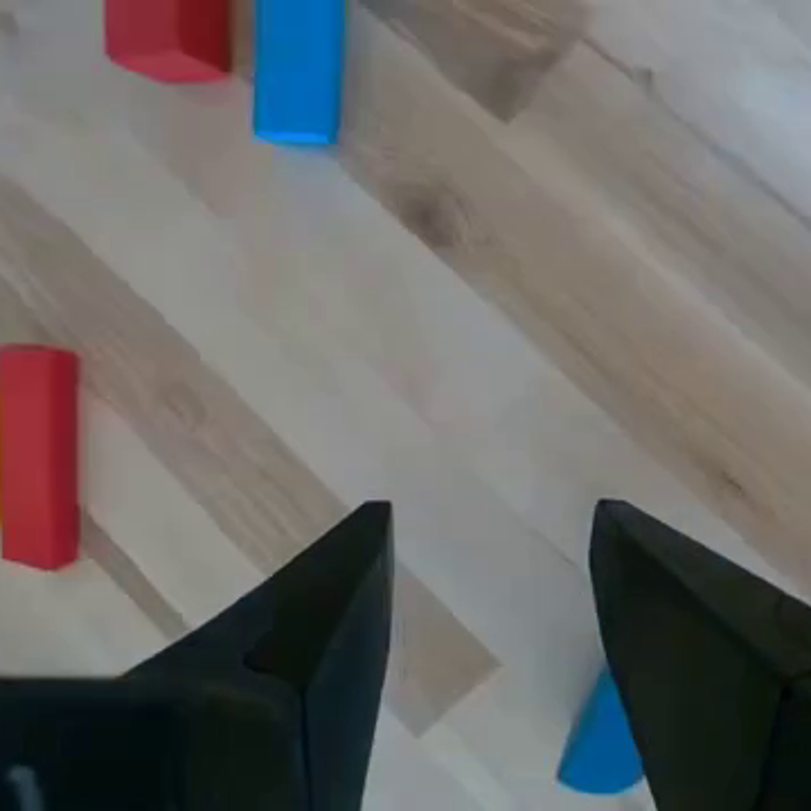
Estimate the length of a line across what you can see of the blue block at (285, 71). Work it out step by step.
Actual size ≈ 2.7 cm
Edge pixels: (254, 71), (340, 73)
Apparent size = √((340 − 254)² + (73 − 71)²) = 86 px
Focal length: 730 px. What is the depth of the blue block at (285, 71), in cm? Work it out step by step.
Depth = focal length × actual size ÷ apparent size = 730 × 2.7 ÷ 86 = 22.9 cm
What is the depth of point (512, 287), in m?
0.229
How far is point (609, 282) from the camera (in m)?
0.218
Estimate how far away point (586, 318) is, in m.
0.222
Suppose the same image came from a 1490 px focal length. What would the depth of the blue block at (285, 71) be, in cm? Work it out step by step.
Depth = focal length × actual size ÷ apparent size = 1490 × 2.7 ÷ 86 = 46.8 cm
